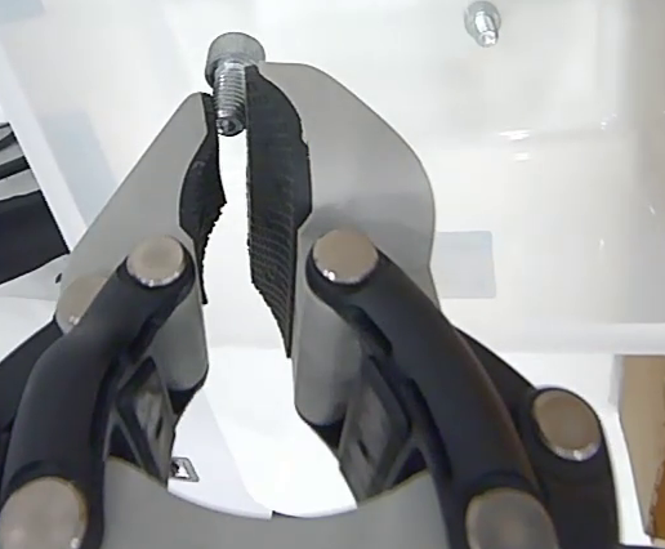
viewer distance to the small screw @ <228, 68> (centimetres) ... 12.2
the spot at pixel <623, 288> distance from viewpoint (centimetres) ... 19.7
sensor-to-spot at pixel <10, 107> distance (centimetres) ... 16.0
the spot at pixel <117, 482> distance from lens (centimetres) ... 6.8
